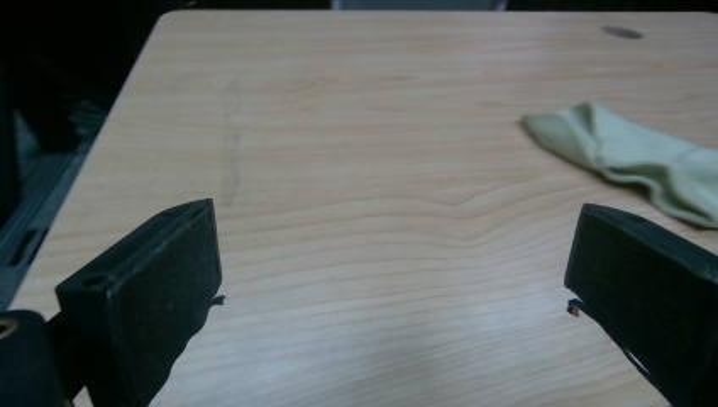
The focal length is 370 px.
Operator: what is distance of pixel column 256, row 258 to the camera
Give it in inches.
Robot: It's about 6.6 inches away.
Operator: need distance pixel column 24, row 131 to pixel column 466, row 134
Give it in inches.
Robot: Straight line: 58.3 inches.
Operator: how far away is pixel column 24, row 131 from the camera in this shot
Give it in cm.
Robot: Estimated at 117.3 centimeters.
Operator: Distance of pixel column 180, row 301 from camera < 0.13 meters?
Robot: Yes.
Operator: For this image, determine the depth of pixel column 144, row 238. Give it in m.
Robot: About 0.070 meters.
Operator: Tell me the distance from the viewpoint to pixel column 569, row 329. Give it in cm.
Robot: Pixel column 569, row 329 sits about 15.0 centimeters away.
